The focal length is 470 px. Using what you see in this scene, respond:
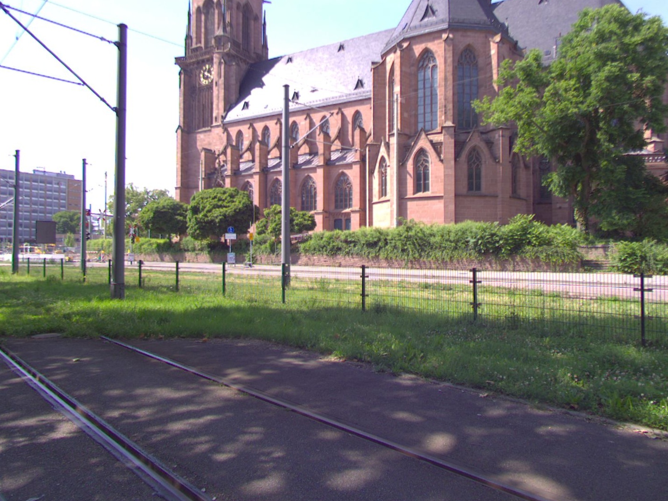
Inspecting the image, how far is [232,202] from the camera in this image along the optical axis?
49.5 m

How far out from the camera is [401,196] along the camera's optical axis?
4178 cm

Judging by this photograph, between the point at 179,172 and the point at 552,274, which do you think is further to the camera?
the point at 179,172

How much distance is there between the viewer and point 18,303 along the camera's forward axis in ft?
42.3

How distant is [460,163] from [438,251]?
1059cm

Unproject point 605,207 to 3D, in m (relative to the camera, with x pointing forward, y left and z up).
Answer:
(31.62, -18.44, 2.84)

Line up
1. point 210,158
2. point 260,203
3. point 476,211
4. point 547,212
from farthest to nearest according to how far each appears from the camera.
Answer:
point 210,158
point 260,203
point 547,212
point 476,211

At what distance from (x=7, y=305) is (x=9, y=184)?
19176 millimetres

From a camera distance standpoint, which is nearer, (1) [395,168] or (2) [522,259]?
(2) [522,259]

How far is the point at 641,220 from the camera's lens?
30.9m

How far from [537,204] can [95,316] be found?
146 feet

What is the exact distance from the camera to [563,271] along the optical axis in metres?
28.3

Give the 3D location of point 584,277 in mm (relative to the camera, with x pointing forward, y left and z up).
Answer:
(25765, -13792, -1411)

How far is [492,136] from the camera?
40.8 m

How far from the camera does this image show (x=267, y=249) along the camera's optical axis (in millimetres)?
45403

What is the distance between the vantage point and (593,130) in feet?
103

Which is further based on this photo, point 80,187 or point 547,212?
point 547,212

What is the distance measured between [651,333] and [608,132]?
86.1ft

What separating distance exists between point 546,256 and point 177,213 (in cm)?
4376

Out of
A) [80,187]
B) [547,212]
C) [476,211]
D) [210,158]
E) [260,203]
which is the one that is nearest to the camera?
[80,187]

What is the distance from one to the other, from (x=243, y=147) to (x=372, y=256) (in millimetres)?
40506

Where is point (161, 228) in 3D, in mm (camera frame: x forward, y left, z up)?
(55742, 20381, 2569)

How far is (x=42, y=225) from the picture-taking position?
212ft
